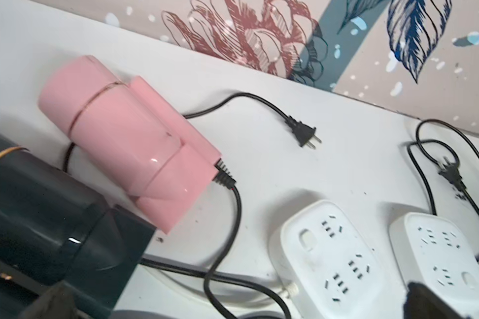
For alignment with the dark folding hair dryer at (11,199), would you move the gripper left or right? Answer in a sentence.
To reach the dark folding hair dryer at (11,199), the hand has to go left.

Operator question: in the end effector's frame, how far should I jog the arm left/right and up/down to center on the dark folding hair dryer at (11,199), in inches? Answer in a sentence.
Aligning the claw with the dark folding hair dryer at (11,199) in the gripper's frame takes 5.7 inches to the left and 2.3 inches down.

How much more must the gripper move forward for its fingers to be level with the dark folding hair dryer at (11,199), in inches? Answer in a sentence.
The along-axis distance from the fingertips to the dark folding hair dryer at (11,199) works out to 4.2 inches.

